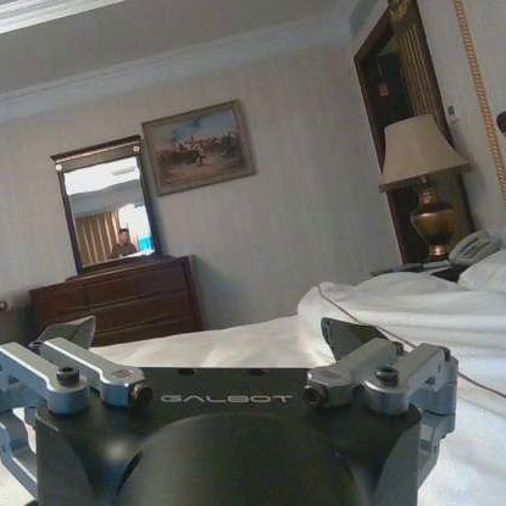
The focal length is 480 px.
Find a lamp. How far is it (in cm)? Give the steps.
Position in the image: (418, 153)
Endpoints: (390, 124), (452, 220)
Size in pixels = √((452 - 390)² + (220 - 124)²) = 114 px
Physical size ≈ 55.4 cm
Distance from the camera = focal length × physical size / size in pixels = 480 × 55.4 / 114 = 233.3 cm
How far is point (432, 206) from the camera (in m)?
2.30
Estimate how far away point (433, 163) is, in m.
2.20
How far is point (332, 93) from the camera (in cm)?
366.3
